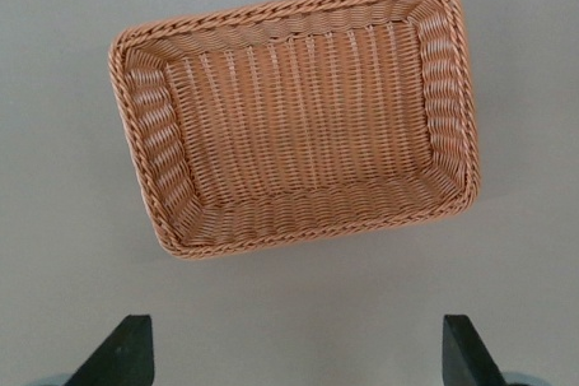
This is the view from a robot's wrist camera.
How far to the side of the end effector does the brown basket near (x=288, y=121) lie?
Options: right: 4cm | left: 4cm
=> left: 4cm
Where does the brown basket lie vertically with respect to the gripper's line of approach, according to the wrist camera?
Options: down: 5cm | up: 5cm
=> up: 5cm
